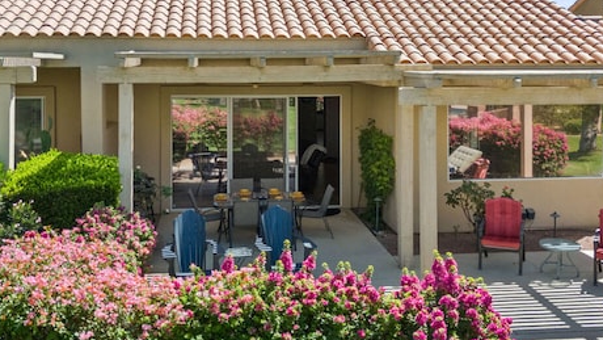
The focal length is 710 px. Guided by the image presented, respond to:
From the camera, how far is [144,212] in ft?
46.9

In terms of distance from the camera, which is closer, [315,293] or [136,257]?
[315,293]

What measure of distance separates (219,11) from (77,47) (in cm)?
314

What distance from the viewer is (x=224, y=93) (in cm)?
1592

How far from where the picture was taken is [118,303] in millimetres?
5467

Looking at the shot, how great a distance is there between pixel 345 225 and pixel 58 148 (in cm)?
637

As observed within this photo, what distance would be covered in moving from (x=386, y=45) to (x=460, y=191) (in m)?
3.15

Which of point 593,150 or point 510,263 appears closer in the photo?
point 510,263

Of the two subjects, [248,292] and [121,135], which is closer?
[248,292]

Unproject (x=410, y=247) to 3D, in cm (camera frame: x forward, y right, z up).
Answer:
(1132, 174, -123)

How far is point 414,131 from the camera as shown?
13.4m

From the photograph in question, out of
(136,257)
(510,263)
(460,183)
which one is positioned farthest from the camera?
(460,183)

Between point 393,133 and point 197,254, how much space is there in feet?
17.7

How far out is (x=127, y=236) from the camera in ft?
30.9

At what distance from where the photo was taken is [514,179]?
47.6 ft

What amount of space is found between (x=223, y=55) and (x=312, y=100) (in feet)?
21.0

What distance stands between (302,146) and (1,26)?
725 cm

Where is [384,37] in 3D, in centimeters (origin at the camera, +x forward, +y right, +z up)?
(1351, 157, 249)

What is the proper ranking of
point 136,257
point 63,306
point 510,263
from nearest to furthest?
point 63,306 → point 136,257 → point 510,263

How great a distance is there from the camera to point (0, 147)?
11.3 m

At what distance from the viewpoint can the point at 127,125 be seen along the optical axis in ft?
36.2

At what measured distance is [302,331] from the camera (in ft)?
17.3

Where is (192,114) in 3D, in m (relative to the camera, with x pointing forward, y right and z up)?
(16.02, -2.47, 1.24)
